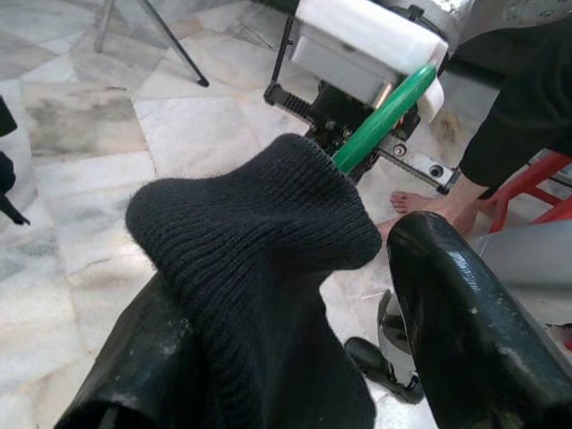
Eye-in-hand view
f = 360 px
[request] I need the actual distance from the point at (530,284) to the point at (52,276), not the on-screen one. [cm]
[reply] 94.4
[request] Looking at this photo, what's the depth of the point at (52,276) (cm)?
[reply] 84.7
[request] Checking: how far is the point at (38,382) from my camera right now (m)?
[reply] 0.733
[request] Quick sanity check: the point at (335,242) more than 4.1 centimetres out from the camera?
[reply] Yep.
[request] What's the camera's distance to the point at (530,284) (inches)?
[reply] 10.3
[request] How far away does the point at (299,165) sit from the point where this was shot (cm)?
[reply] 7.7
